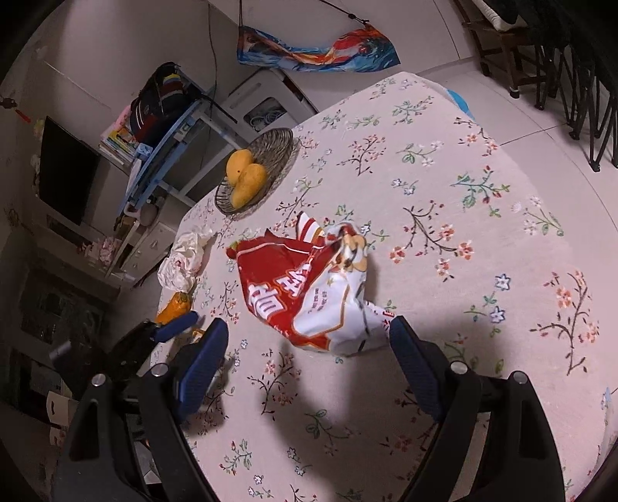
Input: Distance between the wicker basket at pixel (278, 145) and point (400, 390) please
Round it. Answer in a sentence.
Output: In the real scene, the wicker basket at pixel (278, 145) and point (400, 390) are separated by 0.30 meters, point to point.
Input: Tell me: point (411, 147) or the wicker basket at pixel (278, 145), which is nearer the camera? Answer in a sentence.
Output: From the camera's viewpoint, the closer of point (411, 147) and the wicker basket at pixel (278, 145) is point (411, 147).
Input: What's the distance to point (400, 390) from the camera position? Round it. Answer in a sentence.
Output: Looking through the camera, point (400, 390) is about 0.11 meters away.
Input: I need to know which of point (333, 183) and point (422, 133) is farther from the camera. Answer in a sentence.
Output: Of point (333, 183) and point (422, 133), the more remote from the camera is point (333, 183).
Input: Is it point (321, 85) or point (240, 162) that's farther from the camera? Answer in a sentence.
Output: Seen from the camera, of point (321, 85) and point (240, 162) the further one is point (321, 85).
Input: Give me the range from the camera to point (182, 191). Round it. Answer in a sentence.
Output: The range from the camera to point (182, 191) is 1.37 meters.
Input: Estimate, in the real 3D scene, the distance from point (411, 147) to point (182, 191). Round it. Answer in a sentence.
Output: In the real scene, point (411, 147) and point (182, 191) are separated by 1.55 meters, point to point.
